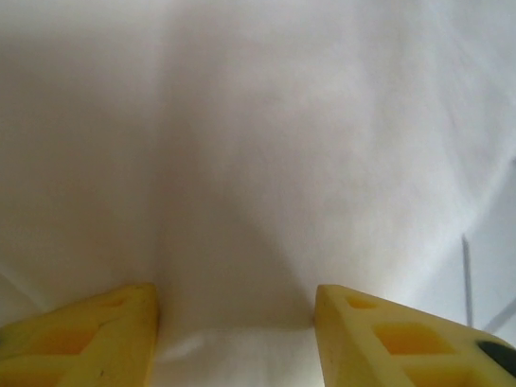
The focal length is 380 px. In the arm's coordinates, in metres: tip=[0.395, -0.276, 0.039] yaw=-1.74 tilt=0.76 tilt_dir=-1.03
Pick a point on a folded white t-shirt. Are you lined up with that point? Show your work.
Folded white t-shirt: pixel (241, 107)
Where the gripper would land if lowered straight down: (192, 281)
Offset right in the image ≈ 0.020 m
Offset up in the image ≈ 0.054 m
Image right, in the arm's axes = (cos(yaw), sin(yaw)) = (cos(-1.74), sin(-1.74)) = (-0.168, -0.986)
Image up, in the arm's axes = (-sin(yaw), cos(yaw)) = (0.986, -0.168)
Move = offset right · image right + offset up · image up = 0.020 · (-0.168, -0.986) + 0.054 · (0.986, -0.168) = (0.050, -0.029) m
New position = tip + move = (0.395, -0.276) + (0.050, -0.029) = (0.445, -0.305) m
Distance to move = √(0.050² + (-0.029)²) = 0.058 m
Lined up (within 0.02 m)? 0.058 ≥ 0.02, so no
